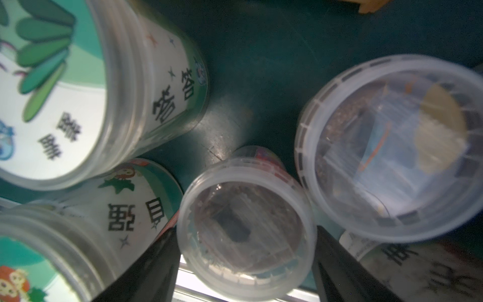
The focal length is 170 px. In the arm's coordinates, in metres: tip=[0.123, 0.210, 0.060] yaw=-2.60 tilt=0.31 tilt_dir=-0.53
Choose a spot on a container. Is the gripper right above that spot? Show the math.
Container: at (247, 233)
Going straight down, the gripper lands at: (243, 237)
Offset right in the picture ≈ 0.003 m
Offset up in the picture ≈ 0.011 m
Picture right, in the arm's axes = (cos(yaw), sin(yaw)) = (cos(-2.60), sin(-2.60)) = (-0.857, -0.516)
Picture up, in the arm's axes = (-sin(yaw), cos(yaw)) = (0.516, -0.857)
Move = offset right * picture right + offset up * picture up = 0.003 * (-0.857, -0.516) + 0.011 * (0.516, -0.857) = (0.003, -0.011) m
Goal = tip + move = (0.123, 0.210) + (0.003, -0.011) = (0.126, 0.199) m
Distance to move = sqrt(0.003^2 + (-0.011)^2) = 0.011 m
Lined up (within 0.02 m)? 0.011 < 0.02, so yes
